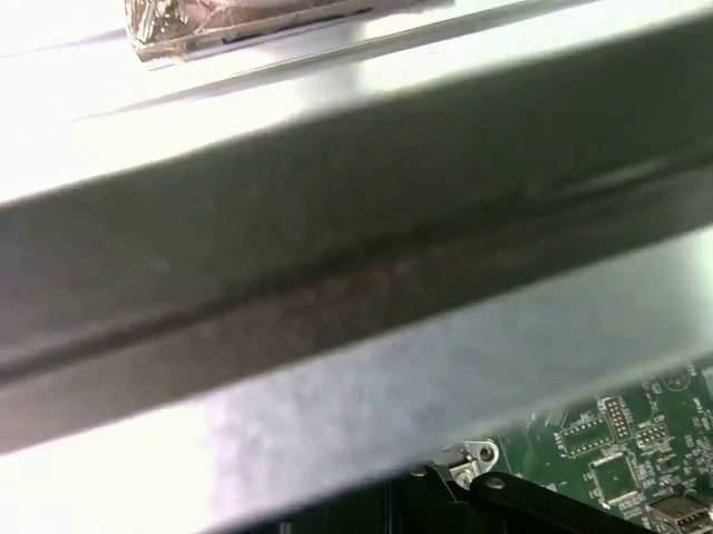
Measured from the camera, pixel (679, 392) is 0.178 m away.
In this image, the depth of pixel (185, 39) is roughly 0.203 m.
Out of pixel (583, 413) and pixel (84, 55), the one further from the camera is pixel (84, 55).
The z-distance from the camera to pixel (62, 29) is 0.206 m.
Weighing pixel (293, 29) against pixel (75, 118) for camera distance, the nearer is pixel (293, 29).
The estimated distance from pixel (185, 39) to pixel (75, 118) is 0.115 m.
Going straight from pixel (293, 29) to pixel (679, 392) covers 0.244 m.
